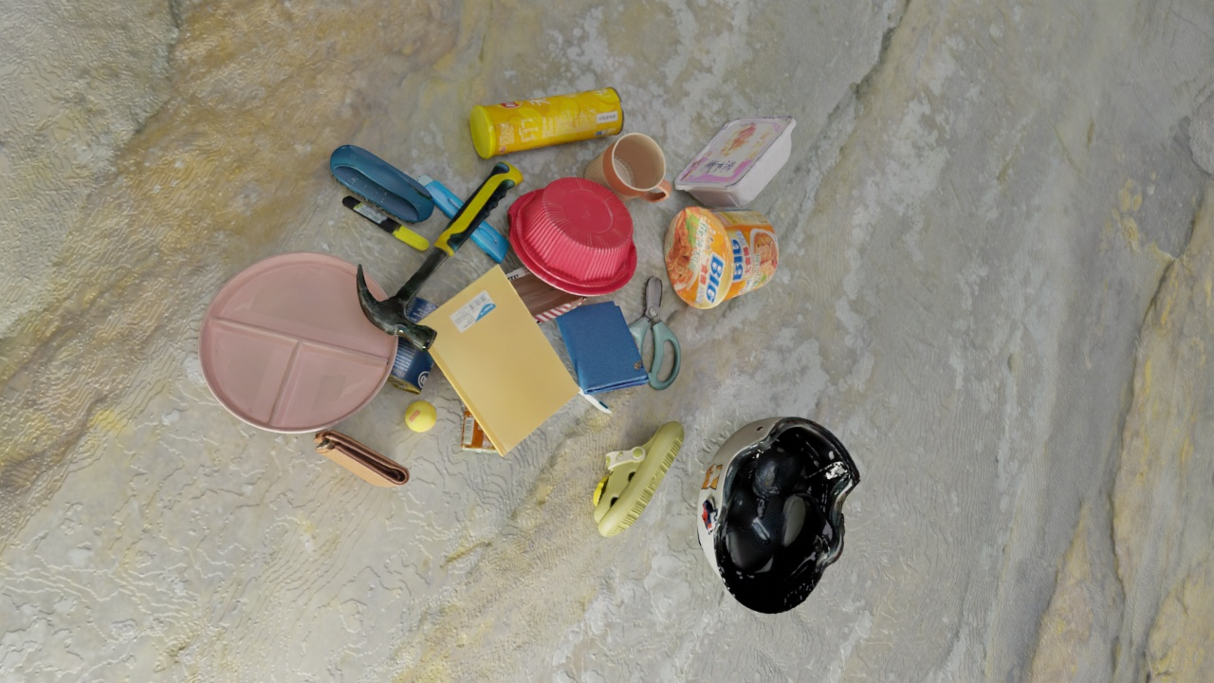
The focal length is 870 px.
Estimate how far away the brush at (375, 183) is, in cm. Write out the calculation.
Edges: (331, 154), (431, 214)
Real size parallel to the image plane ≈ 14.9 cm
Size in the image = sqrt((431 - 331)^2 + (214 - 154)^2) = 117 px
Depth = focal length * real size / size in the image = 870 * 14.9 / 117 = 110.8 cm
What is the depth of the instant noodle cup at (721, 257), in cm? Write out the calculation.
Edges: (664, 257), (779, 257)
Real size parallel to the image plane ≈ 17.0 cm
Size in the image = 779 - 664 = 115 px
Depth = focal length * real size / size in the image = 870 * 17.0 / 115 = 128.6 cm
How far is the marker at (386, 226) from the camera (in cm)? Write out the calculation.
Edges: (344, 197), (428, 249)
Real size parallel to the image plane ≈ 13.0 cm
Size in the image = sqrt((428 - 344)^2 + (249 - 197)^2) = 99 px
Depth = focal length * real size / size in the image = 870 * 13.0 / 99 = 114.2 cm
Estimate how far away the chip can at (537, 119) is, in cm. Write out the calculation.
Edges: (471, 134), (621, 106)
Real size parallel to the image plane ≈ 21.5 cm
Size in the image = sqrt((621 - 471)^2 + (134 - 106)^2) = 153 px
Depth = focal length * real size / size in the image = 870 * 21.5 / 153 = 122.3 cm
